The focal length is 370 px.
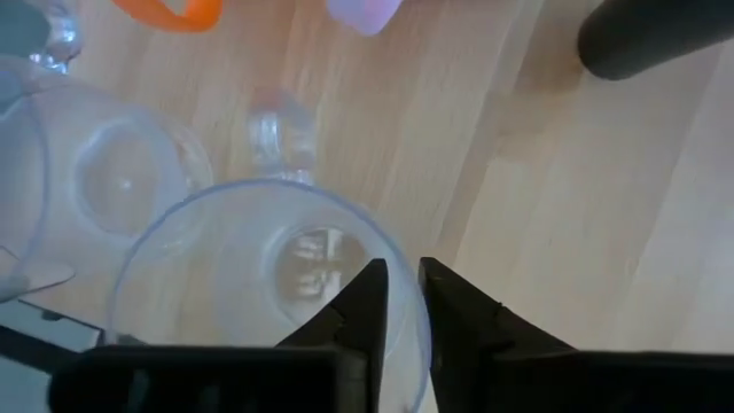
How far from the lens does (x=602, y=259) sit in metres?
0.300

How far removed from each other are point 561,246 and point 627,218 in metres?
0.057

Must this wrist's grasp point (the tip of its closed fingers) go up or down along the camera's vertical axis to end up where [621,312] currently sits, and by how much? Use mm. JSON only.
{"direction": "down", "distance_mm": 64}

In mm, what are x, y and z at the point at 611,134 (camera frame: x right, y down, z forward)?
(194, -61, 296)

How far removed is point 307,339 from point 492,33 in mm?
310

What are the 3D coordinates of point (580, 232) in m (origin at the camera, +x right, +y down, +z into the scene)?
(0.171, 0.018, 0.300)

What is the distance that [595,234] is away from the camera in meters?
0.300

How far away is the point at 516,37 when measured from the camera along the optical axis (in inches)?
11.79

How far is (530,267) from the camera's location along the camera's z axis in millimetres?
304

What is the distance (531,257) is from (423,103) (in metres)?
0.154

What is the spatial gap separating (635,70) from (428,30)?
0.522 ft

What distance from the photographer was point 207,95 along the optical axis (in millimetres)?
319

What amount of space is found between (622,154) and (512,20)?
0.460 ft

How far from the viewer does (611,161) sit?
11.68 inches

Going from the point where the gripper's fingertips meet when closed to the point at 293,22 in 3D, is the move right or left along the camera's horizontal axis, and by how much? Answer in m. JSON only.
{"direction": "left", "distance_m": 0.075}

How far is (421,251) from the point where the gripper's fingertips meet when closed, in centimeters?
20.4

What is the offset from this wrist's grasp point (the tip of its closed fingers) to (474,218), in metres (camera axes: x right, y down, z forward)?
(0.076, -0.012, 0.197)

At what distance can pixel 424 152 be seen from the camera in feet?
1.009

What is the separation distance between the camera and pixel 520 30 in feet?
0.981

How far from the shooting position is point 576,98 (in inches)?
11.71

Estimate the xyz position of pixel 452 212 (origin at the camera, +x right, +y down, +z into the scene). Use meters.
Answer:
(0.068, 0.002, 0.307)

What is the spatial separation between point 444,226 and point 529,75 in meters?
0.141
